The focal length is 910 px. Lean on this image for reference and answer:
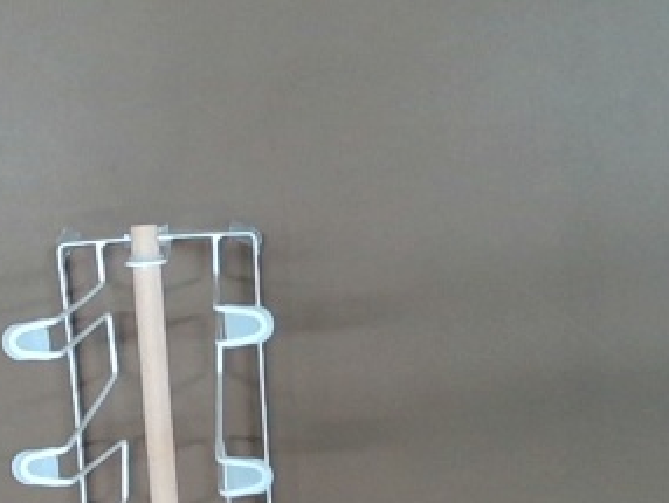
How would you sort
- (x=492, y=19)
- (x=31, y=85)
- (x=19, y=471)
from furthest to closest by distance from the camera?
(x=492, y=19) > (x=31, y=85) > (x=19, y=471)

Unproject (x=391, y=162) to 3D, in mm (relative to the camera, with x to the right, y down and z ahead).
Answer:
(36, -58, 624)

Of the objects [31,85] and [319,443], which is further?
[319,443]

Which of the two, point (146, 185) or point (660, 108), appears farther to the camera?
point (660, 108)

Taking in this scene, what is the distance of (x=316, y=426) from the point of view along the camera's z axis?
0.628m

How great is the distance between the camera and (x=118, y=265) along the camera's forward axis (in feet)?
1.962

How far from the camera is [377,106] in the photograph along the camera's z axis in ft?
2.033

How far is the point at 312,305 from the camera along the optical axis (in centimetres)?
62.1

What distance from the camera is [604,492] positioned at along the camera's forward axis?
0.662 meters

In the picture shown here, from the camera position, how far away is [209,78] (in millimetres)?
601

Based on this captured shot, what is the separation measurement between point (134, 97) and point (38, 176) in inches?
3.24

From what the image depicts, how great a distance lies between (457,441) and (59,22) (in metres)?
0.390

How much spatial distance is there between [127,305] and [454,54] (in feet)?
0.890

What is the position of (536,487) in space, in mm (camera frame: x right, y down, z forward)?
(141, 168, 654)

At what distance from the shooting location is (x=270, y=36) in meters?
0.606

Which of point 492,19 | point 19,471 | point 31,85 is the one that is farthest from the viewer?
point 492,19

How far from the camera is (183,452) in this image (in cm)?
61.3

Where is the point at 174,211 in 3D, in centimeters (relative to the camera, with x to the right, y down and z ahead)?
(-10.7, -2.6, 60.3)

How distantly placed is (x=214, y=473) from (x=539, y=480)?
0.753 ft

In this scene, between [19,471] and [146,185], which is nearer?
[19,471]

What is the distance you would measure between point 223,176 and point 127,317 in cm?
11.4

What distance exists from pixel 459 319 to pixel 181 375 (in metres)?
0.194

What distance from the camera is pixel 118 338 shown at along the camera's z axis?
60.0 centimetres
